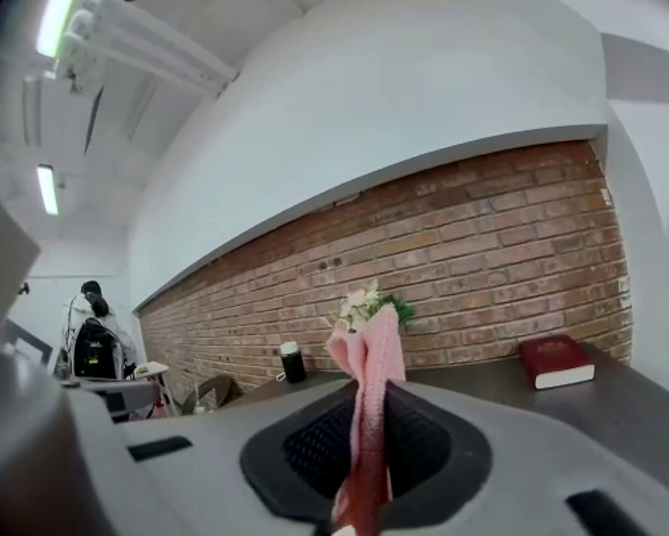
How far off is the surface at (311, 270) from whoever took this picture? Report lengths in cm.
86.1 cm
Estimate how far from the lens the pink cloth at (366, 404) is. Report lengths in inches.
3.5 in
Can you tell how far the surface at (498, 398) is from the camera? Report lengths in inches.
12.0 in
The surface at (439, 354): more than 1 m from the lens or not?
No
